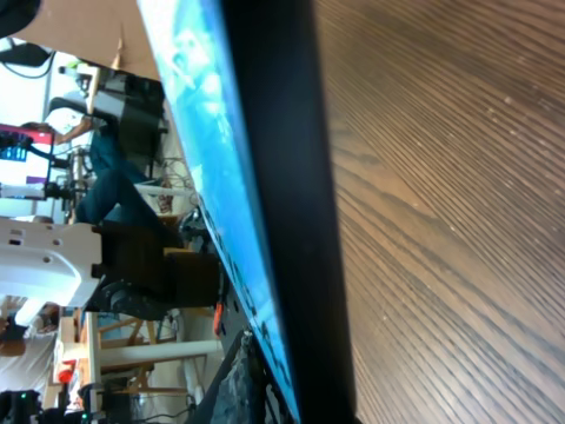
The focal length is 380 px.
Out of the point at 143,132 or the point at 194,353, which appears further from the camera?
the point at 143,132

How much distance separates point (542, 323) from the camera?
0.622 feet

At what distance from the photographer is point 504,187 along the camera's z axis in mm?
212

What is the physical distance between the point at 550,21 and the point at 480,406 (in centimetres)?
21.3

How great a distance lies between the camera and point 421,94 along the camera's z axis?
265 mm

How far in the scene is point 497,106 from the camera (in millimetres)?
220

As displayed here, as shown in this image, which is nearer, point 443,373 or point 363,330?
point 443,373

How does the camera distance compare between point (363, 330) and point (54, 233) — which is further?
point (54, 233)

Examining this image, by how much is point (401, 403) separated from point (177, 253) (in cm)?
27.3

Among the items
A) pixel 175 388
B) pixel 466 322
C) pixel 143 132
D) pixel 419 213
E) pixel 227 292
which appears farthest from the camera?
pixel 143 132

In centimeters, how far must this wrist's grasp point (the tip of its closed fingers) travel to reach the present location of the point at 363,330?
21.1

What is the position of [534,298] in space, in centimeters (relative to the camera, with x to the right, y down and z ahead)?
(13.0, 4.4, 19.4)

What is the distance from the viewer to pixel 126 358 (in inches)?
77.47

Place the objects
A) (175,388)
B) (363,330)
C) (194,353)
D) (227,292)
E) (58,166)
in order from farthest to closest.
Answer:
(175,388) > (58,166) > (194,353) > (227,292) > (363,330)

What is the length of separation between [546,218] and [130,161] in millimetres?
3591

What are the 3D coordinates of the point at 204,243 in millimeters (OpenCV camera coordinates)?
(-98, 39, 480)

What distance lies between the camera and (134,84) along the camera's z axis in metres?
3.390

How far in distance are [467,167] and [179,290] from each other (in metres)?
0.301

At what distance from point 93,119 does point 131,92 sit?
0.406 meters

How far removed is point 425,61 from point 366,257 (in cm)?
14.8

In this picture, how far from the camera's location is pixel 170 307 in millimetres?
396

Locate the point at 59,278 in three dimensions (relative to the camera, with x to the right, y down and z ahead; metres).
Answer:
(-0.189, 0.056, 0.323)

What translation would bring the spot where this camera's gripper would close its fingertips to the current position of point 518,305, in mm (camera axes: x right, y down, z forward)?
(124, 15, 105)

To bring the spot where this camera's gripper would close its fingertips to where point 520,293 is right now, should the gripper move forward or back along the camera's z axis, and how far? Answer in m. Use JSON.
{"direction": "forward", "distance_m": 0.104}

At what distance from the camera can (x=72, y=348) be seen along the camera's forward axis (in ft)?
5.029

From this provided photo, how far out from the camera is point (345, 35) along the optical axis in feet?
1.120

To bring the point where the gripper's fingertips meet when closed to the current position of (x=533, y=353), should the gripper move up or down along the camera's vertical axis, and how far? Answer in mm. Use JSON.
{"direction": "down", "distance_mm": 38}
